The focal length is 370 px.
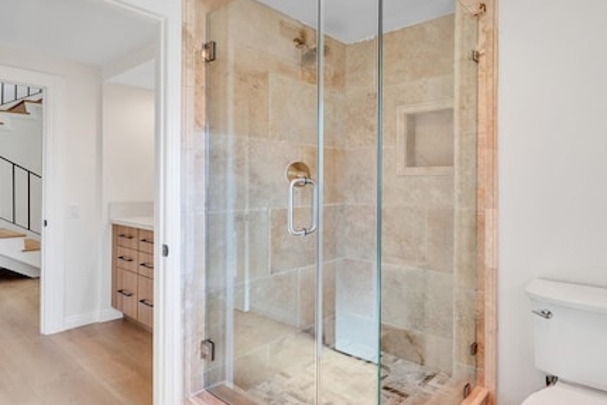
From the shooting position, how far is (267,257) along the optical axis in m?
2.22

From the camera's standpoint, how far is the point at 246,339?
2136 mm

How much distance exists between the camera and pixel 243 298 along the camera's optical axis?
2.16 m

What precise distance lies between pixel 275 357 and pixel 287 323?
0.18 m

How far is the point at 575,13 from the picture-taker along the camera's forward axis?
151 cm

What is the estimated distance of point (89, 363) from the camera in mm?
2839

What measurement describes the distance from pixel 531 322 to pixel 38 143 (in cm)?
659

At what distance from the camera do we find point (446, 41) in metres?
1.94

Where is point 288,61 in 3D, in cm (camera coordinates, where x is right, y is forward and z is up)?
(-7, 215, 83)

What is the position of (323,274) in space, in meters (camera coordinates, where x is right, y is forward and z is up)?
(0.14, 2.31, -0.44)

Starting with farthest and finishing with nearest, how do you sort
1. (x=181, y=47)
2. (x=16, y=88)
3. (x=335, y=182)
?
(x=16, y=88) → (x=335, y=182) → (x=181, y=47)

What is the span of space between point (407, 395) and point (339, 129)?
1512 millimetres

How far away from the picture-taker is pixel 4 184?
5679 millimetres

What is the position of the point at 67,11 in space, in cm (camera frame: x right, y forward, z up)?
(-144, 244, 119)

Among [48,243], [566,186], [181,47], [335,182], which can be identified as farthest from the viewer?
[48,243]

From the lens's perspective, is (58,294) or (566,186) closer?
(566,186)

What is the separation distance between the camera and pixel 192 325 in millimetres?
2015

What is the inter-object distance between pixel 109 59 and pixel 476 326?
139 inches

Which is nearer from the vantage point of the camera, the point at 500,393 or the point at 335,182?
the point at 500,393

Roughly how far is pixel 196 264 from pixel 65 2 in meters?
1.73

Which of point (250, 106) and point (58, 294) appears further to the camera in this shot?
point (58, 294)

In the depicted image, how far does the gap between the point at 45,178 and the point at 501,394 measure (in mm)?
3705

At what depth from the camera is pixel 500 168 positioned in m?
1.79
